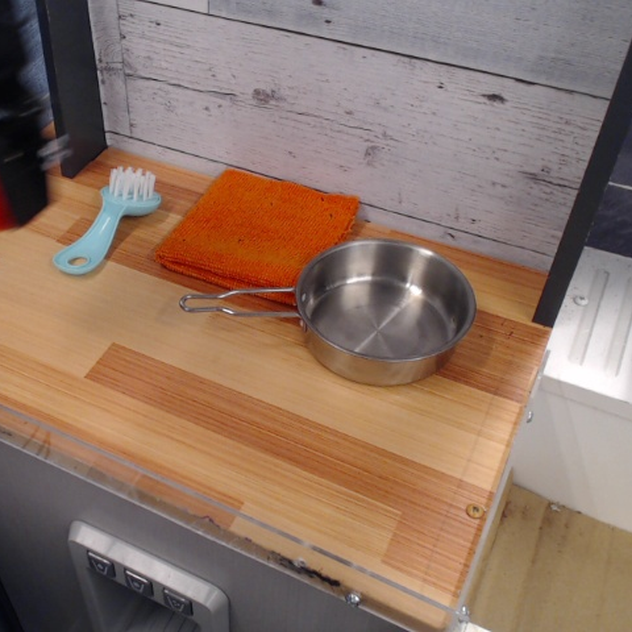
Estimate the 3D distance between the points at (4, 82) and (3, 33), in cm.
2.1
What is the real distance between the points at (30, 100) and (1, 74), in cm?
3.3
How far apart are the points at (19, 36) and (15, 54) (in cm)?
0.8
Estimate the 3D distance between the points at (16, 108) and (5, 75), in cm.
3.0
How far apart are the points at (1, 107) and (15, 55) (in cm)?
3.6
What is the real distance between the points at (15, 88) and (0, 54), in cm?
2.1
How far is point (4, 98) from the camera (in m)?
0.345
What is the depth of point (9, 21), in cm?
35.6
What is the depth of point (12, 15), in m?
0.356
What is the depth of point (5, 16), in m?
0.354
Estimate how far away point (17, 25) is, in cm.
36.1
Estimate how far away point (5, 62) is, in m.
0.361
